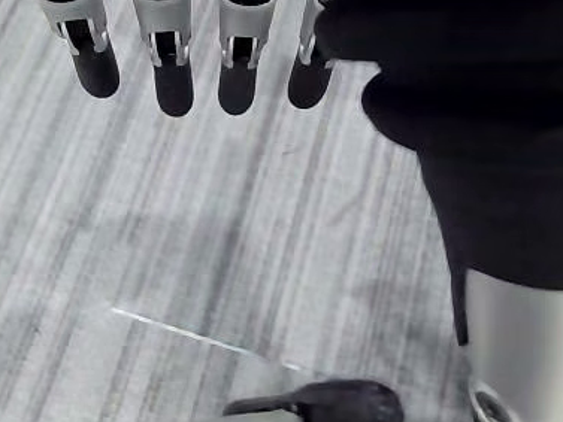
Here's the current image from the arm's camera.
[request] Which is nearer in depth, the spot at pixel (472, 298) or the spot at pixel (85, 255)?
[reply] the spot at pixel (472, 298)
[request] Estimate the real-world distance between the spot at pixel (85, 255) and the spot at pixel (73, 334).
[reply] 90 mm
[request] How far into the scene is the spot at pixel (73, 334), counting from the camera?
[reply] 518 mm
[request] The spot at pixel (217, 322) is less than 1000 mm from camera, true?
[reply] yep
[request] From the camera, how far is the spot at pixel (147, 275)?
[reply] 535 mm
